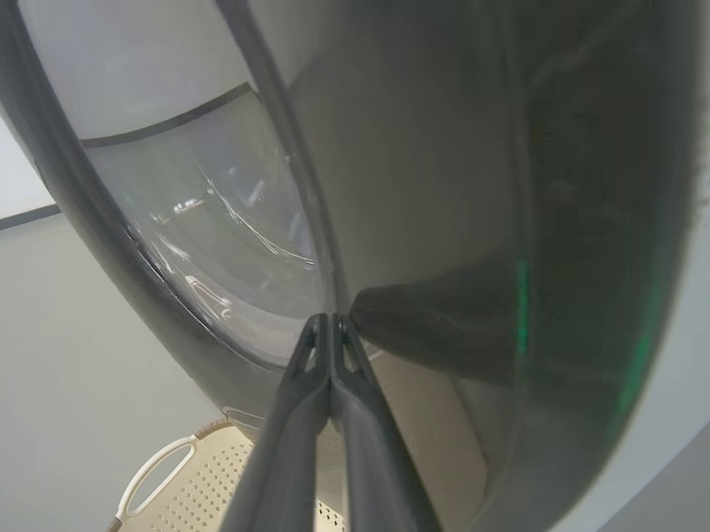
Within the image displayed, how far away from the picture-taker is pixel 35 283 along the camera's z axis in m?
0.938

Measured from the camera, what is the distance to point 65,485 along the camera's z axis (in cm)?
49.3

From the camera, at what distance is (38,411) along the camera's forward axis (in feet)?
1.972

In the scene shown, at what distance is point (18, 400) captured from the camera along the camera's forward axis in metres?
0.623

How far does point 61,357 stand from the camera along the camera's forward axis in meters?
0.705

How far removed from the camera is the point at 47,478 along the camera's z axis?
1.643ft

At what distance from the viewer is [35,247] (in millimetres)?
1092

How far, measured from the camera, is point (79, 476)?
0.503 metres

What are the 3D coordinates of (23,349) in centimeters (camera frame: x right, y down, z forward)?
(-75.6, 19.1, 73.4)

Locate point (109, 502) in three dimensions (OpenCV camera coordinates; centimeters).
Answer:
(-35.0, 34.0, 47.4)

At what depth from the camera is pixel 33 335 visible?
76.8 centimetres
